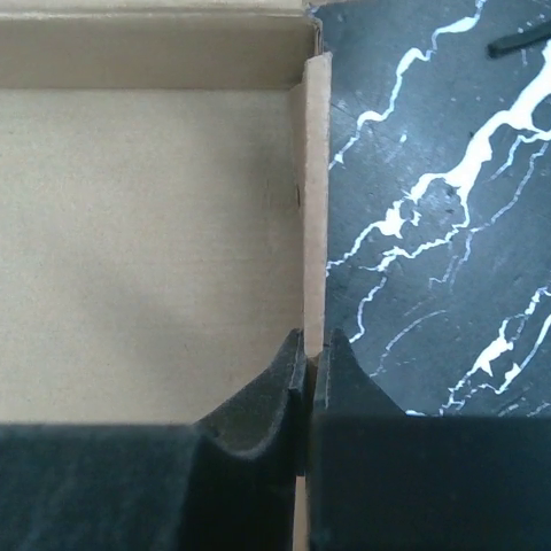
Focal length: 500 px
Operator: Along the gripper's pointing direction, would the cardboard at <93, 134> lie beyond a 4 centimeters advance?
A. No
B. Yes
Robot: B. Yes
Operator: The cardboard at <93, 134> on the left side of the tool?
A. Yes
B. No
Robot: A. Yes
